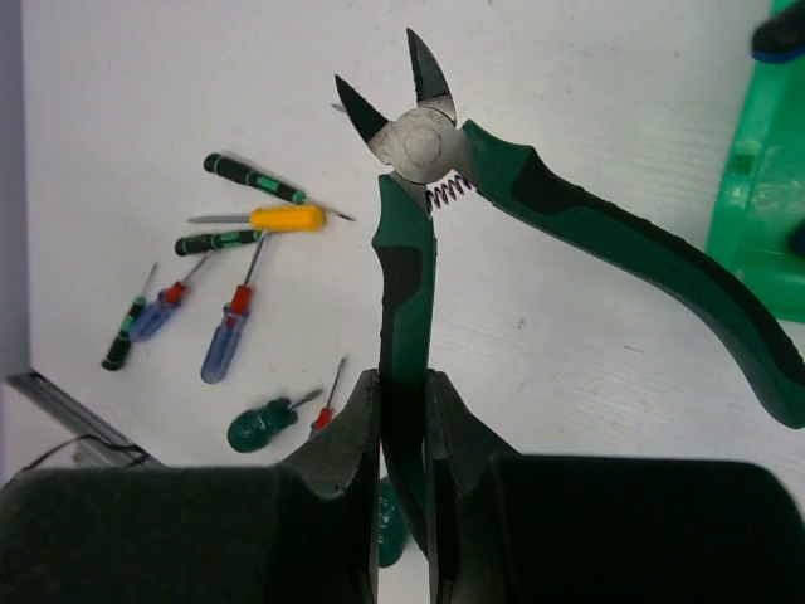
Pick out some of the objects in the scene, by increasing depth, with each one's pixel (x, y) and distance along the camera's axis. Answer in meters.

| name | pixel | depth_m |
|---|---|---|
| green plastic tray | [760, 203] | 0.221 |
| yellow screwdriver | [297, 218] | 0.354 |
| dark green screwdriver | [237, 171] | 0.384 |
| black and green screwdriver | [253, 429] | 0.393 |
| dark green screwdriver | [199, 243] | 0.415 |
| blue and red screwdriver | [225, 340] | 0.417 |
| blue and red screwdriver | [167, 301] | 0.449 |
| dark green screwdriver | [117, 354] | 0.514 |

